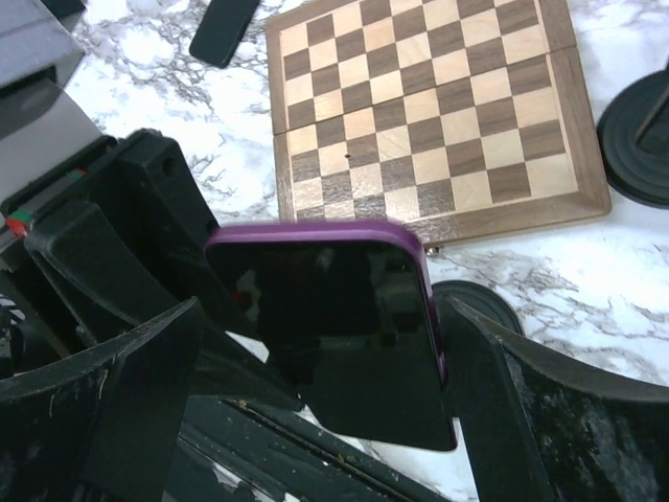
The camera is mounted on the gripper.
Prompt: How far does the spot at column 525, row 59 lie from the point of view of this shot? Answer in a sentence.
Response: Seen from the camera, the spot at column 525, row 59 lies at a depth of 34.9 cm.

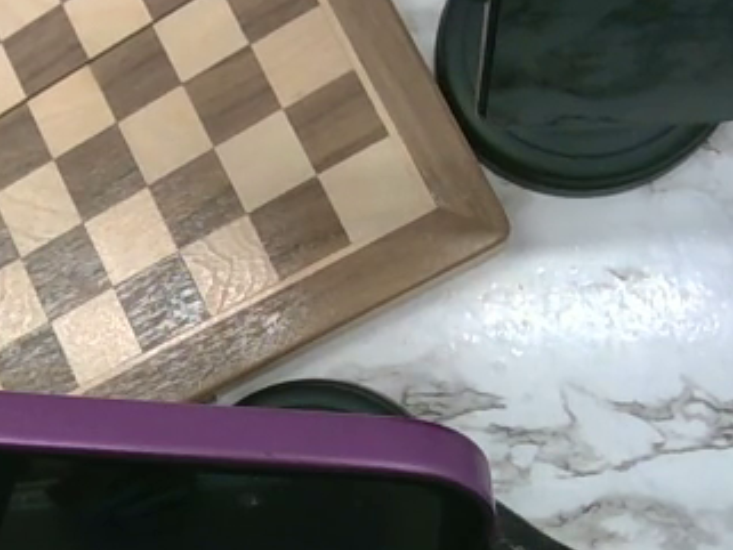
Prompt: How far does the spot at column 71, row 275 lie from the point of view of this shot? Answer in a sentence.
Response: Seen from the camera, the spot at column 71, row 275 lies at a depth of 35.4 cm.

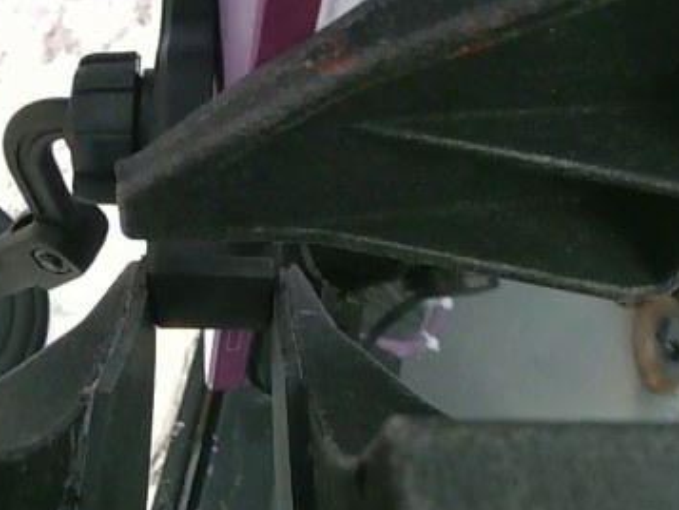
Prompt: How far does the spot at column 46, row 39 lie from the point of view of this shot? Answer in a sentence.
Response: Seen from the camera, the spot at column 46, row 39 lies at a depth of 35.3 cm.

